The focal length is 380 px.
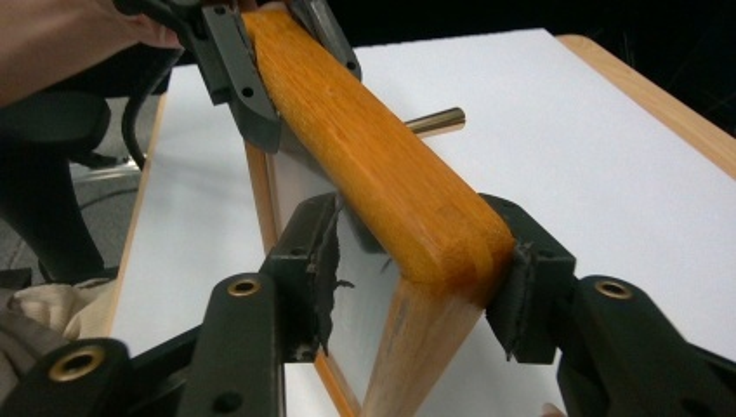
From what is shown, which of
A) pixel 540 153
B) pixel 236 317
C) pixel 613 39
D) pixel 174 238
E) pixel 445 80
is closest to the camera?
pixel 236 317

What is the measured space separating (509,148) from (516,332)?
1.026ft

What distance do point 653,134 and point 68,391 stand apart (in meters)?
0.469

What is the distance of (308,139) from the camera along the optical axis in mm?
102

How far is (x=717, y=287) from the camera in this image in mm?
253

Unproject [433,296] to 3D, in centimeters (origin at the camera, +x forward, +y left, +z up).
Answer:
(7.3, -1.3, -1.7)

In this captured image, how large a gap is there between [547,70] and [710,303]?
31.6 centimetres

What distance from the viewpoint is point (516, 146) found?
0.361 m

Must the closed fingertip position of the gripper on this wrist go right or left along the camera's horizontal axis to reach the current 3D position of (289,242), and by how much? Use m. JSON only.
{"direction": "left", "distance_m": 0.025}

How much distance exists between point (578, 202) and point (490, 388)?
0.586ft

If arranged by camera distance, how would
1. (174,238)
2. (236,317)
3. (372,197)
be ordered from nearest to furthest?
(236,317) < (372,197) < (174,238)

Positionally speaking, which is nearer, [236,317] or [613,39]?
[236,317]

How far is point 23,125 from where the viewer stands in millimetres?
338

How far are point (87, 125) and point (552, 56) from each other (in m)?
0.536

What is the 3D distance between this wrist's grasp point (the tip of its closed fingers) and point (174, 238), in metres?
0.239

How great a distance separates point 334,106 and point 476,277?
0.057 m

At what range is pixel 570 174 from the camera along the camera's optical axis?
33.3 cm

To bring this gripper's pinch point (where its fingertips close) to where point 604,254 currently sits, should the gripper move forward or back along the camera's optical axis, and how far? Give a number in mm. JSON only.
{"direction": "forward", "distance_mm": 161}

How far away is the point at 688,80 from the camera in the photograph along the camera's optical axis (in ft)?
3.926

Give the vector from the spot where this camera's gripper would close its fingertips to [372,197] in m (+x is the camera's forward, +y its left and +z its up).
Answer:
(-0.030, 0.008, 0.011)

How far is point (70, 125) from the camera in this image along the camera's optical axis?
0.349 meters

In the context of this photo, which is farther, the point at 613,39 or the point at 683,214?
the point at 613,39

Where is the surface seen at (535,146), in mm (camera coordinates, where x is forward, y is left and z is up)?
(361, -162, 60)

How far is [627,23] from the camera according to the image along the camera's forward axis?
3.877 ft

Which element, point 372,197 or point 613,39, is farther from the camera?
point 613,39

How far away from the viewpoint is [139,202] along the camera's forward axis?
0.321 metres

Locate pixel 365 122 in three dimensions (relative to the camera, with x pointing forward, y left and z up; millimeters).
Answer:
(97, 0, 22)
